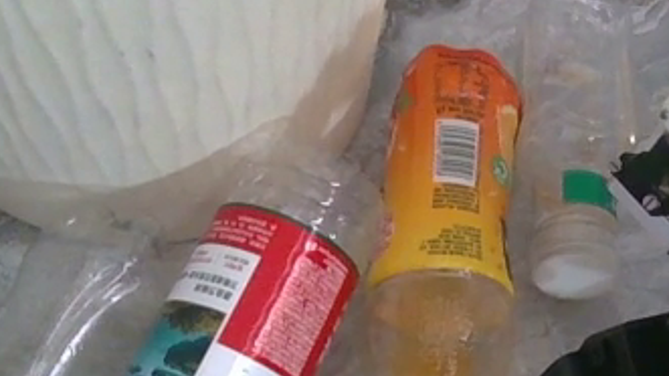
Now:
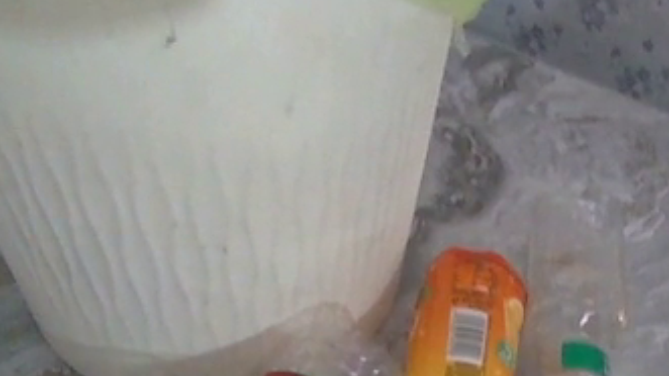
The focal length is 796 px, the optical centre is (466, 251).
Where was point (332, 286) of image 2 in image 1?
[292, 97]
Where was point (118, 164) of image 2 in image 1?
out of view
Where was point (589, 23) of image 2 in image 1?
out of view
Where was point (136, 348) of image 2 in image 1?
[59, 180]
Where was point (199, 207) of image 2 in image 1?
out of view
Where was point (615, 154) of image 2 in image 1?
out of view
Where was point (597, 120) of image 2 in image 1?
out of view
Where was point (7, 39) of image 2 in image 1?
out of view
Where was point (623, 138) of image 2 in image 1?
out of view
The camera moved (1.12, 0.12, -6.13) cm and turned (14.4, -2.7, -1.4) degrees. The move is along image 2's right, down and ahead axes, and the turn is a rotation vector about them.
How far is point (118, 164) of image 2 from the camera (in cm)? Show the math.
In image 1: out of view, so can't triangulate
Depth ≈ 29.1 cm
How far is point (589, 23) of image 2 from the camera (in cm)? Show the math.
In image 1: out of view, so can't triangulate
Depth ≈ 76.7 cm
